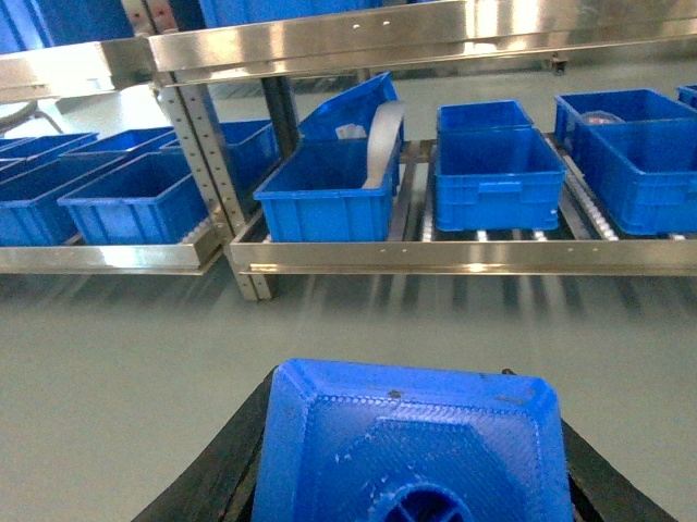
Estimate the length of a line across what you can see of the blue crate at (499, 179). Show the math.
Real span ≈ 31.4 cm
Endpoints: (436, 181), (563, 178)
Apparent span = sqrt((563 - 436)^2 + (181 - 178)^2) = 127 px
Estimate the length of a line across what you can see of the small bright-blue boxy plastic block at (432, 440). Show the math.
Real span ≈ 4.5 cm
Endpoints: (264, 440), (562, 440)
Apparent span = 562 - 264 = 298 px
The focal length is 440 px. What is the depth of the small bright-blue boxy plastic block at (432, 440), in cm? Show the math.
Depth = focal length * real span / apparent span = 440 * 4.5 / 298 = 6.6 cm
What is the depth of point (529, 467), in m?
0.062
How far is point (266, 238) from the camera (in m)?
1.340
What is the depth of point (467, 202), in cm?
117.0
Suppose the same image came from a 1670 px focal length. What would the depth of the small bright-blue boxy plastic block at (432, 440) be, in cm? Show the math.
Depth = focal length * real span / apparent span = 1670 * 4.5 / 298 = 25.2 cm
